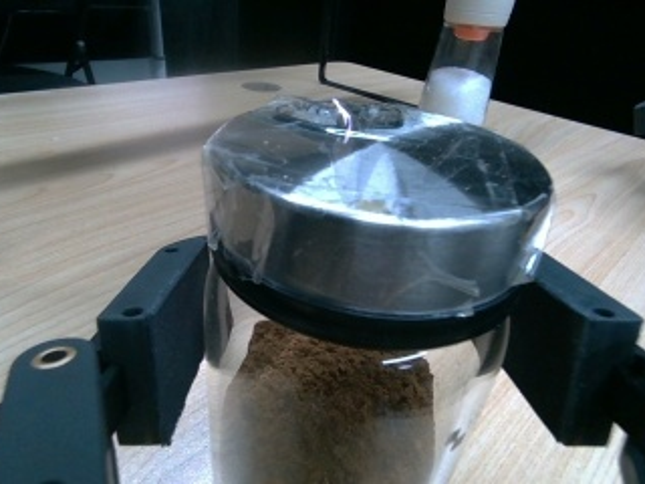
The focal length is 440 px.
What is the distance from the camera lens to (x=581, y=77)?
1.009m

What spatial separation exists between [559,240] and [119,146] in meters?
0.384

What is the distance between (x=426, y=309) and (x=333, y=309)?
0.013m

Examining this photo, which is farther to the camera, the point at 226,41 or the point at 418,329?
the point at 226,41

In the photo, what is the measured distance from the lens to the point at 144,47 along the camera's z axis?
5.588 ft

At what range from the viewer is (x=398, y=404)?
6.8 centimetres

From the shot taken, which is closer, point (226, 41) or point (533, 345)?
point (533, 345)

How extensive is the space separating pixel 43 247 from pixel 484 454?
0.257 m

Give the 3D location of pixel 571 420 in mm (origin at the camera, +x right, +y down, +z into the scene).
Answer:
(41, 30, 74)

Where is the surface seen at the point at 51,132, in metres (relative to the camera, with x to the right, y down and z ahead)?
(-0.269, -0.109, 0.416)

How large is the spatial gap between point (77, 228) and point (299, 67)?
661 millimetres

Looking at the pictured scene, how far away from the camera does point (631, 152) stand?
54.8 centimetres

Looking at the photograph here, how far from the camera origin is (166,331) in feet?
0.234

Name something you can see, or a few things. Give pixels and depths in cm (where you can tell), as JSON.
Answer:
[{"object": "jar", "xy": [373, 333], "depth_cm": 6.2}, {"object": "shiny silver lid", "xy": [377, 216]}]

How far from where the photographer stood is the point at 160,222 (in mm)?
294

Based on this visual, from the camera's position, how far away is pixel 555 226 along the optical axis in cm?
35.3

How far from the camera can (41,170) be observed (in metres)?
0.342

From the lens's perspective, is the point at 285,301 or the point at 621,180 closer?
the point at 285,301
